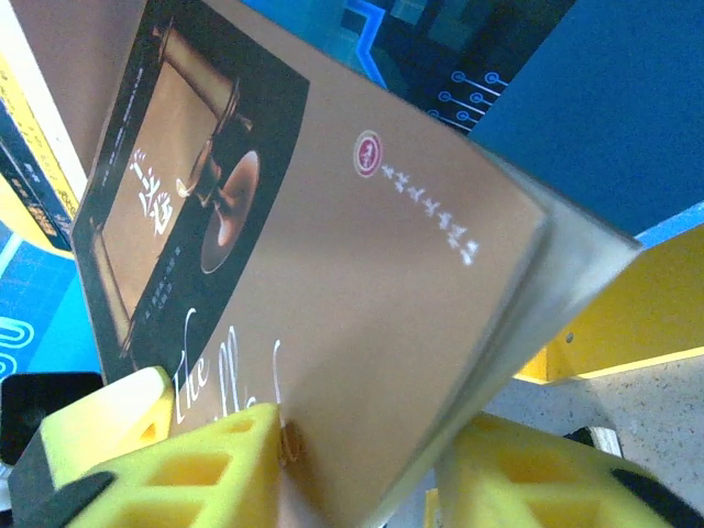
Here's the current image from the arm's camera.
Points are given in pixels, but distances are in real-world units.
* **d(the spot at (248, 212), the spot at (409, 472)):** 0.070 m
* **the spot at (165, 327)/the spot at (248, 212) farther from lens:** the spot at (165, 327)
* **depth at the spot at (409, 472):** 0.068 m
